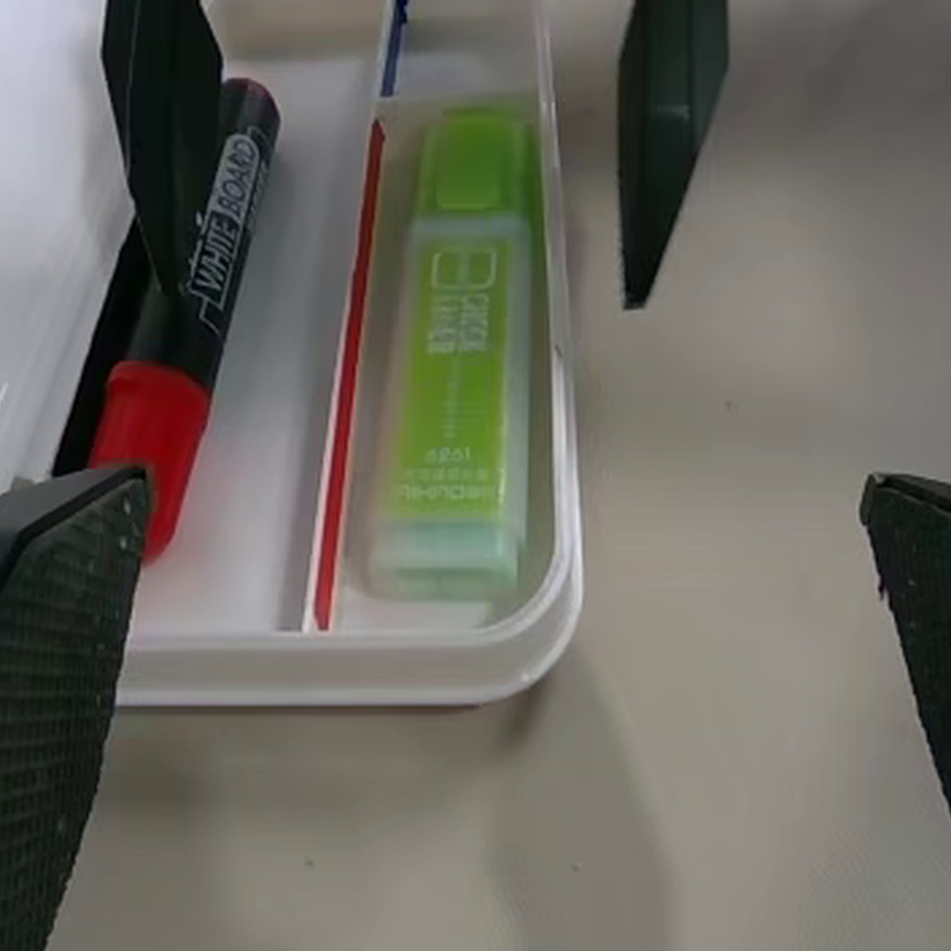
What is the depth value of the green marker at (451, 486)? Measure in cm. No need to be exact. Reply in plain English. The range from the camera to the green marker at (451, 486) is 17 centimetres.
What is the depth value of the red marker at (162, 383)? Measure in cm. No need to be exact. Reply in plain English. The range from the camera to the red marker at (162, 383) is 19 centimetres.
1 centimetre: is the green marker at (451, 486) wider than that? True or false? true
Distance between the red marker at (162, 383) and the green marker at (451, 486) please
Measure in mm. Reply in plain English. The distance from the red marker at (162, 383) to the green marker at (451, 486) is 56 millimetres.
